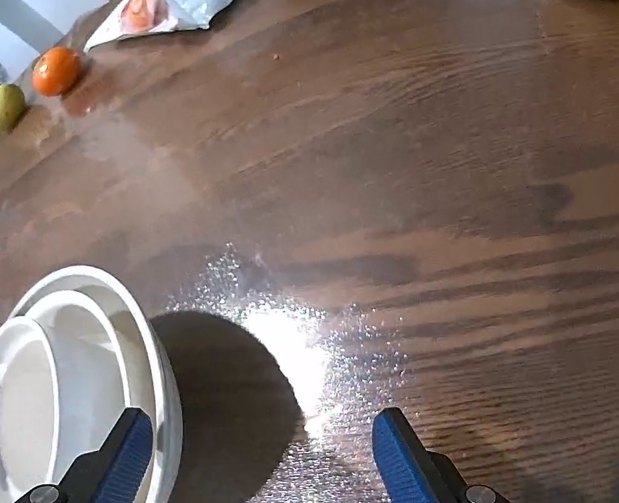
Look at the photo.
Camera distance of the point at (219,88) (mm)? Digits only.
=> 271
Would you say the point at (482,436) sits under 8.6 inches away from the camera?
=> yep
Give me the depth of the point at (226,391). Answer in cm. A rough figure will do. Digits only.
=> 18
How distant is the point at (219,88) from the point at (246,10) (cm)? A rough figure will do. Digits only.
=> 10
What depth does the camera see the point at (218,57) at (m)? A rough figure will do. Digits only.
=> 0.29
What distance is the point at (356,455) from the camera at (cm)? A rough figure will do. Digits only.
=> 15
